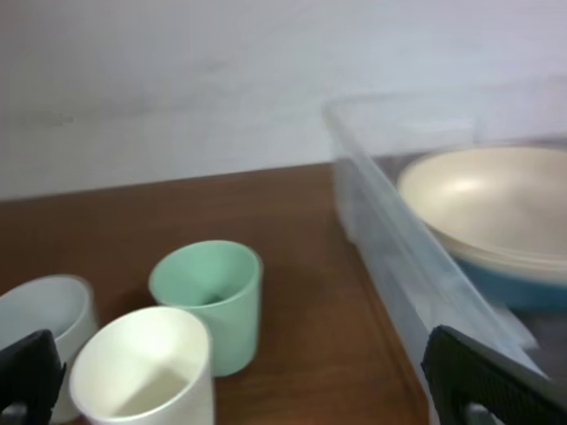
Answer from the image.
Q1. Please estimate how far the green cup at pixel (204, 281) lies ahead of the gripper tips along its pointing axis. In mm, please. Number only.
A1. 194

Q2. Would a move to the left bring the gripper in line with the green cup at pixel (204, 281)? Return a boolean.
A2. True

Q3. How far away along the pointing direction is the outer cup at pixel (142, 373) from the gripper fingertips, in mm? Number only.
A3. 114

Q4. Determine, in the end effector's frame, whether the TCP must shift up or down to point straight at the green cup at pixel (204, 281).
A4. down

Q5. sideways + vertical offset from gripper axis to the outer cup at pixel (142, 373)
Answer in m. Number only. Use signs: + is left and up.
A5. (+0.070, -0.139)

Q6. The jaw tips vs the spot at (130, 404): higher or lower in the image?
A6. Higher

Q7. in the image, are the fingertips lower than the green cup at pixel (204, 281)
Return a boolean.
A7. True

